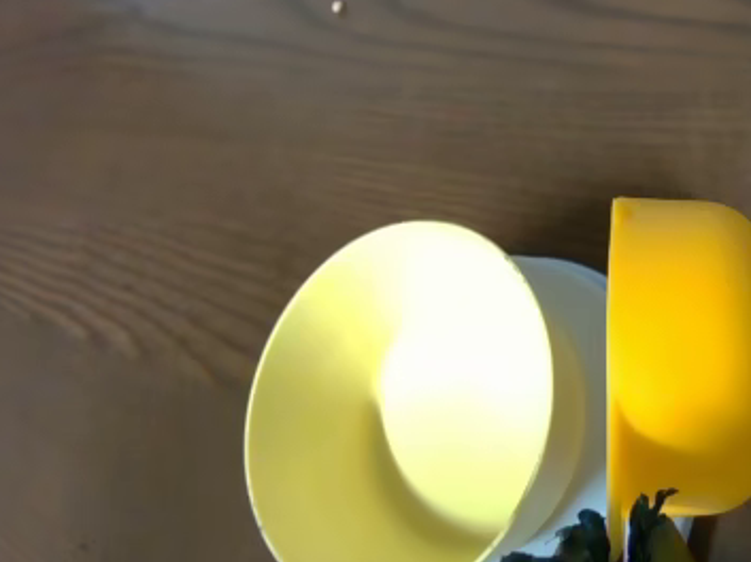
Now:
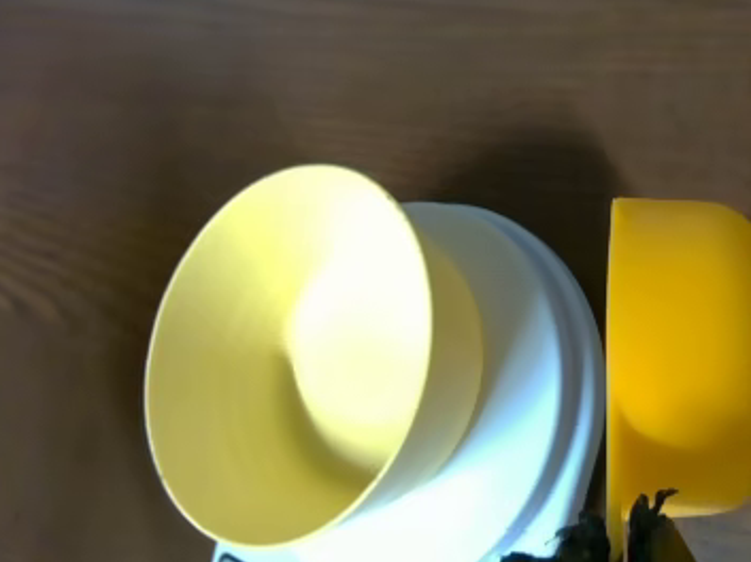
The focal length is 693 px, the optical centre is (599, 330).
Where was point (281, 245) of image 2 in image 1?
[382, 296]
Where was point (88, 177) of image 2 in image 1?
[168, 213]
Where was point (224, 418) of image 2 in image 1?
[317, 466]
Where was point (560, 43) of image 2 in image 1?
[652, 100]
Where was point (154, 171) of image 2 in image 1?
[234, 210]
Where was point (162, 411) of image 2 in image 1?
[260, 459]
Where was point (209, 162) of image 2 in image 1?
[290, 203]
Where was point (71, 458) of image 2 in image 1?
[140, 491]
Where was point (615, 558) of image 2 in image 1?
on the gripper
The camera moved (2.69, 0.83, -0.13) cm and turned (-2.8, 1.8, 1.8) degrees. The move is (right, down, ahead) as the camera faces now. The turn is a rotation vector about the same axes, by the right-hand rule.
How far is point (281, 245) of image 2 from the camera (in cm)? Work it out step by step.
In image 1: (382, 296)
Lens distortion: small
Without the rotation = (382, 296) rotated by (2.8, -1.8, -1.8) degrees = (356, 269)
Shift in x = 356 - 281 = 75 px
Pixels from centre = 356 - 599 = -243 px
Depth = (focal length * move right - pixels from centre * move ahead) / shift = (693 * 2.69 - (-243) * (-0.13)) / 75 = (1864.17 - 31.59) / 75 = 1832.58 / 75 = 24.4 cm
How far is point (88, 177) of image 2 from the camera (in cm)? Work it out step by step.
In image 1: (168, 213)
Lens distortion: too large to triangulate
Depth ~ 42.5 cm
